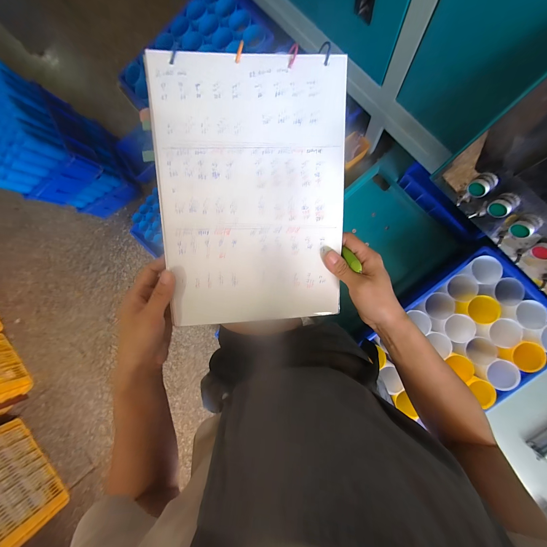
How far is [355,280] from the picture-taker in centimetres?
28.3

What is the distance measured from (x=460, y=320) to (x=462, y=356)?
81mm

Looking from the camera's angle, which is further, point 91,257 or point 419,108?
point 91,257

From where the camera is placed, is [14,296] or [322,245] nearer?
[322,245]

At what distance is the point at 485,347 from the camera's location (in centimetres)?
52.7

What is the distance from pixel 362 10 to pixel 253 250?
1.611 ft

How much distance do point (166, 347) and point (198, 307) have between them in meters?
0.070

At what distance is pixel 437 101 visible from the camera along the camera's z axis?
16.47 inches

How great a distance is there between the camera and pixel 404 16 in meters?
0.370

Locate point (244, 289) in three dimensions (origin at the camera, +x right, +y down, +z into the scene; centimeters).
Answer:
(-3.6, 2.0, 28.9)

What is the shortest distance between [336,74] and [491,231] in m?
0.381

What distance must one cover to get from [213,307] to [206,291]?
2.2cm

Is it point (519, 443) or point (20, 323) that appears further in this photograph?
point (20, 323)

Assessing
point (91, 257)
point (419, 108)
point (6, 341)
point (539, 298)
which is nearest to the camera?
point (419, 108)

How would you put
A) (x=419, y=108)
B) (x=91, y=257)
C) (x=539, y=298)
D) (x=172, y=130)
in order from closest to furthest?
(x=172, y=130), (x=419, y=108), (x=539, y=298), (x=91, y=257)

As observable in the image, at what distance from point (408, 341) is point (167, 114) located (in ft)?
1.256

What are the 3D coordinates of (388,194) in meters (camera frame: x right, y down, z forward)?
(0.324, -0.223, 0.665)

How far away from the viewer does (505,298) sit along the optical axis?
52.0 cm

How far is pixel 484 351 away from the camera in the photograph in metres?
0.530

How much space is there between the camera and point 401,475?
19.0 cm

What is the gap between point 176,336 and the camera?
1.409 metres

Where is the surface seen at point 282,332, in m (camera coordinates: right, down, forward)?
(0.017, 0.110, 0.439)

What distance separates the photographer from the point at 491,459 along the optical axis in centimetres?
28.9
